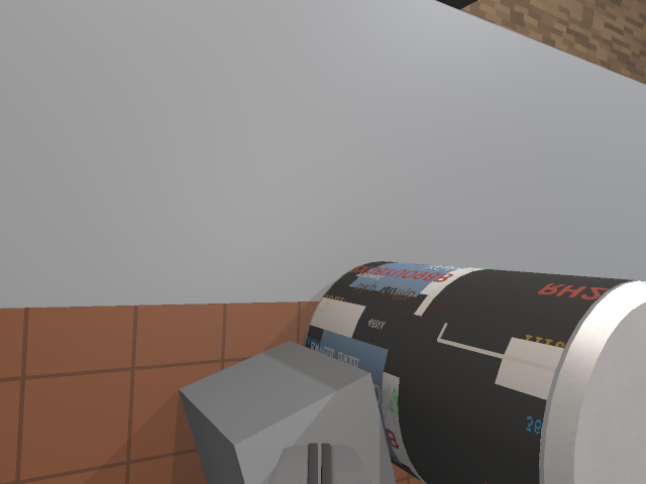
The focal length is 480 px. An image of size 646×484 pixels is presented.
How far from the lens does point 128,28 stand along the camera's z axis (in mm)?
157

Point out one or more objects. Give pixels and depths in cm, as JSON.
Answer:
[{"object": "can", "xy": [497, 370], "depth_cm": 11.4}, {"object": "block", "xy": [283, 414], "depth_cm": 13.1}]

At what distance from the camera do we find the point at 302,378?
0.15m

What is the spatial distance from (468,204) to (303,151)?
96mm

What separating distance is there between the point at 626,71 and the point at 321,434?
87.32 inches

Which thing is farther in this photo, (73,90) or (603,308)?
(73,90)

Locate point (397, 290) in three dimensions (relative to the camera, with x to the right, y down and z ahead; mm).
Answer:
(25, 16, 162)

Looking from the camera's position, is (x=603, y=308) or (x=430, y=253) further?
(x=430, y=253)

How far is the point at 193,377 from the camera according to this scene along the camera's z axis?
0.17 metres

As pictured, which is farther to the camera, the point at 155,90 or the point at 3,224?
the point at 155,90

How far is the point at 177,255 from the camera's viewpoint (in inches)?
6.54

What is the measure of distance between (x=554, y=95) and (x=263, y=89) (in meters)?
0.18

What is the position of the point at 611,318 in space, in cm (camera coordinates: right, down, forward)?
(6.4, 1.7, 10.8)

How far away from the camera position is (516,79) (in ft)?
0.85

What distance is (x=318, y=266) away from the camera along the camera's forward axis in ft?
0.64

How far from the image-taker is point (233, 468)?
129 mm

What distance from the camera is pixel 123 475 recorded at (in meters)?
0.16

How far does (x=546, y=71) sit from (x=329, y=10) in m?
0.14
